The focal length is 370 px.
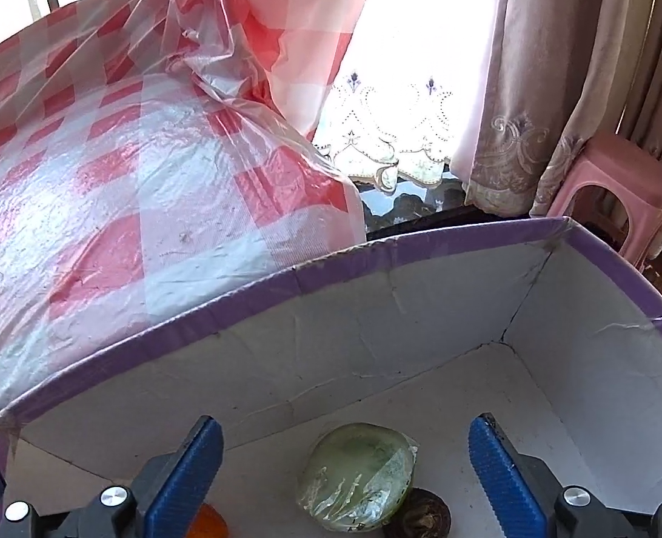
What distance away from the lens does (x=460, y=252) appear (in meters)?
0.164

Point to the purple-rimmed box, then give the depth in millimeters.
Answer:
[465,253], 165 millimeters

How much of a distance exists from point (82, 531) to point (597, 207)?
1505mm

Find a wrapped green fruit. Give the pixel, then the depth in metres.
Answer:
(357,477), 0.159 metres

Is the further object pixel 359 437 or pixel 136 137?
pixel 136 137

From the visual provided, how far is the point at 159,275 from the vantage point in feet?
0.503

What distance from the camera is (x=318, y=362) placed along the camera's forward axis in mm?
185

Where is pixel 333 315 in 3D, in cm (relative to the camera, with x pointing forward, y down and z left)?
(16.6, 2.1, -0.1)

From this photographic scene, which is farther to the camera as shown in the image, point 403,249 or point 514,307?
point 514,307

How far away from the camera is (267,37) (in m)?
0.269

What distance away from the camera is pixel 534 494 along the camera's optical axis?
2.50 inches

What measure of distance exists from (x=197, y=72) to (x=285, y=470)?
31.7 cm

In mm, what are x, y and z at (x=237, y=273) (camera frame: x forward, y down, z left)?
(150, 1, 38)

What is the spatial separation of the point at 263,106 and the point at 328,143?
2.667 feet

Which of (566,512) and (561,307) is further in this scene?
(561,307)

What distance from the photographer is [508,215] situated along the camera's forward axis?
1033 mm

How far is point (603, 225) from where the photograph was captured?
1.115 m

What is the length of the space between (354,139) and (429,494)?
3.208 feet

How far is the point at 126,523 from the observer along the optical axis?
5.8 centimetres
